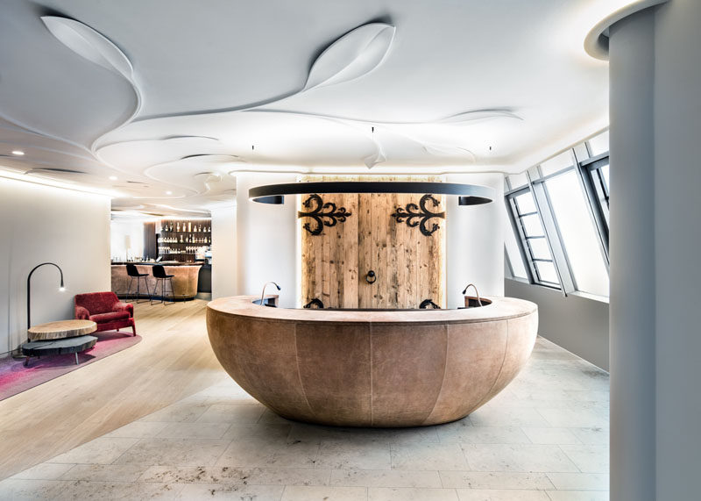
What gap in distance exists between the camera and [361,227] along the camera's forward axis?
6551 millimetres

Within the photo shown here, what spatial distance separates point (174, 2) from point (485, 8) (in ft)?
5.58

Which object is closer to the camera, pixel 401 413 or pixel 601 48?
pixel 601 48

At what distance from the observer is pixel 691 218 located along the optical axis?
1.73 metres

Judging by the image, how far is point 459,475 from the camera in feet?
9.03

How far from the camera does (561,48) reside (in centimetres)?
258

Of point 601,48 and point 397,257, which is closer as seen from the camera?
point 601,48

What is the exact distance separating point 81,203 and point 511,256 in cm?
912

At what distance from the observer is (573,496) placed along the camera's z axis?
2512 mm

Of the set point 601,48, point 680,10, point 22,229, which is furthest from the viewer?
point 22,229

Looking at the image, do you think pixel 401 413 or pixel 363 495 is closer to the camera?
pixel 363 495

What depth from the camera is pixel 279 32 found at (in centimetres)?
237

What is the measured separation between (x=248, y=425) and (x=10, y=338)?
5.36 m

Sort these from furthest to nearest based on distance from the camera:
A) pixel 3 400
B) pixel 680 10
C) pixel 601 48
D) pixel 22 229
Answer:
pixel 22 229 > pixel 3 400 > pixel 601 48 > pixel 680 10

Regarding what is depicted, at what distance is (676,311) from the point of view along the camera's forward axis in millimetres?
1817

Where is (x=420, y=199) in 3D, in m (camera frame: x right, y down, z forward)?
(1.20, -0.87, 6.55)

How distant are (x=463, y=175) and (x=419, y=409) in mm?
4368

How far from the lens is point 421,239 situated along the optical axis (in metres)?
6.57

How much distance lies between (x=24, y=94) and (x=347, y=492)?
3977mm

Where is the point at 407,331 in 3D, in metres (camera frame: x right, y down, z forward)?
(0.44, 0.63, 2.99)

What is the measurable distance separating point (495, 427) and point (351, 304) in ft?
11.0

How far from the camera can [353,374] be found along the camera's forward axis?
3012 millimetres

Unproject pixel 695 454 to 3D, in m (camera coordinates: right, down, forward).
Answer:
(1.54, 0.91, 1.70)
